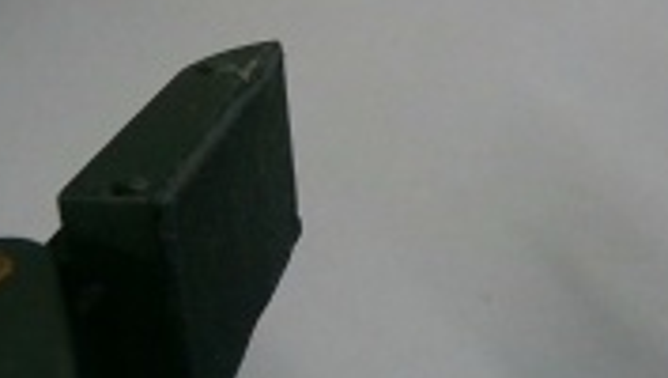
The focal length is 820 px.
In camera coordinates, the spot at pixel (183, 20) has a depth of 237 mm.
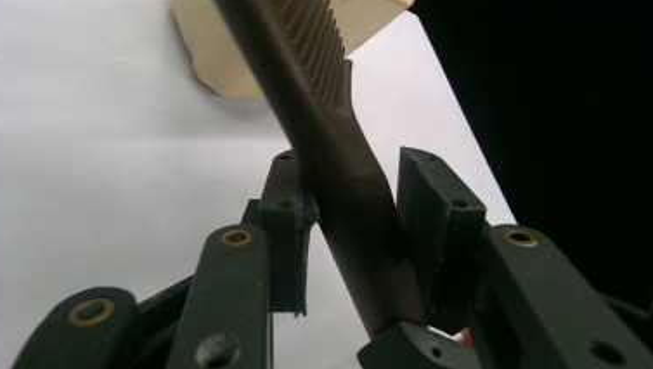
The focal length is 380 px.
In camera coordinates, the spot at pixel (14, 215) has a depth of 133 mm.
